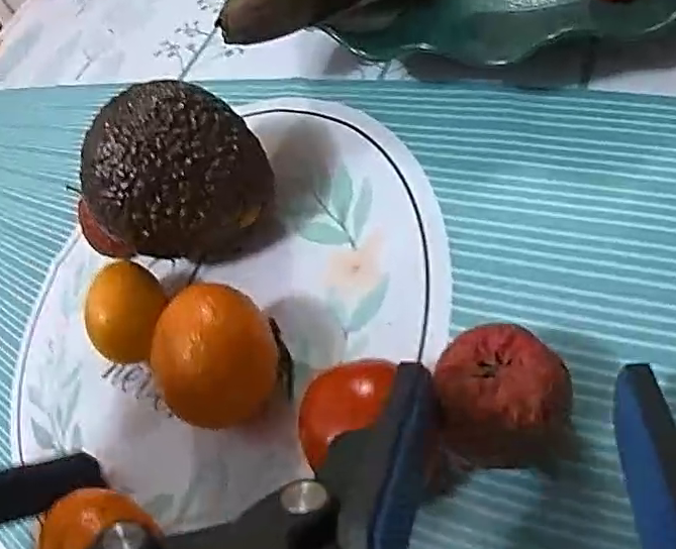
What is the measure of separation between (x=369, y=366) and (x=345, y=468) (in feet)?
0.173

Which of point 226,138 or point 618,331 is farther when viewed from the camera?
point 226,138

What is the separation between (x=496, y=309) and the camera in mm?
161

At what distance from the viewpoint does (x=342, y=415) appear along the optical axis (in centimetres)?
13.7

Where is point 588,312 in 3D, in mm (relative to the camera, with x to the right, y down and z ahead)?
(63, 10, 147)

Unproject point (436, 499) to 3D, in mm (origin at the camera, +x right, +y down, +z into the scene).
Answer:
(21, 55, 144)

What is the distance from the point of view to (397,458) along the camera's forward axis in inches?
3.63

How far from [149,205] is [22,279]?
144 millimetres

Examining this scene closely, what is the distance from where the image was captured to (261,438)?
0.582 ft

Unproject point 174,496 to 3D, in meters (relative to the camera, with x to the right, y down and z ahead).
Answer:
(-0.055, 0.069, 0.183)

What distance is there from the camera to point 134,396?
0.691 ft

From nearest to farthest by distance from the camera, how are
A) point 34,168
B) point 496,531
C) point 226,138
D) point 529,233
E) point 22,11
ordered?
point 496,531
point 529,233
point 226,138
point 34,168
point 22,11

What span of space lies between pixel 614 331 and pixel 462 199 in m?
0.064

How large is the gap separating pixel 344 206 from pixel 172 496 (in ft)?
0.362

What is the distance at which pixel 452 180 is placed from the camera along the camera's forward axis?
189 millimetres

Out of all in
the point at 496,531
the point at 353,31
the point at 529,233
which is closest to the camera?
the point at 496,531

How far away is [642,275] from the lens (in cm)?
14.4

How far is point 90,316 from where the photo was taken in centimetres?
20.1

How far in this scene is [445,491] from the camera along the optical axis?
0.473ft

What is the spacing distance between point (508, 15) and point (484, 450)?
16.3cm

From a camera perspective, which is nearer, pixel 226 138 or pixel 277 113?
pixel 226 138

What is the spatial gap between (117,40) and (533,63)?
299 millimetres

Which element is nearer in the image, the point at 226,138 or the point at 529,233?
the point at 529,233
